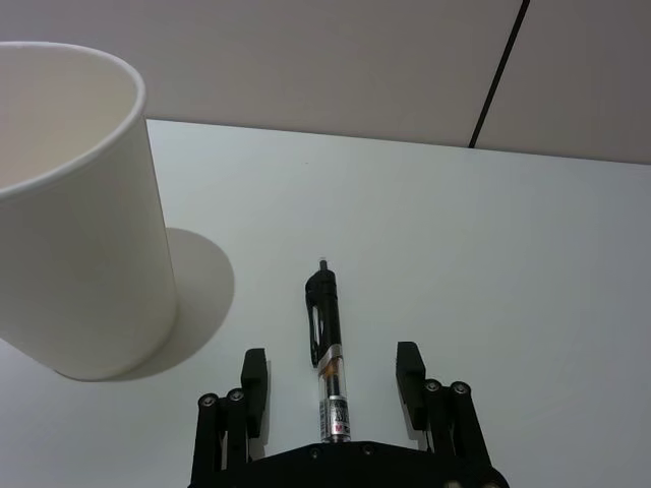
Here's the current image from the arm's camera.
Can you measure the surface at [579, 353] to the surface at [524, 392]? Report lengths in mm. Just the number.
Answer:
44
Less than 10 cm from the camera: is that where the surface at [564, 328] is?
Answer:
no
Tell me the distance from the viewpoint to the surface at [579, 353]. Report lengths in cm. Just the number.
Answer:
21.5
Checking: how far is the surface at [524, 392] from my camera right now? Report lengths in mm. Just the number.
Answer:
200
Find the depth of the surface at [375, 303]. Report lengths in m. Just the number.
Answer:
0.227
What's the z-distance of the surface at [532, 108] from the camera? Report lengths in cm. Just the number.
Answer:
29.9
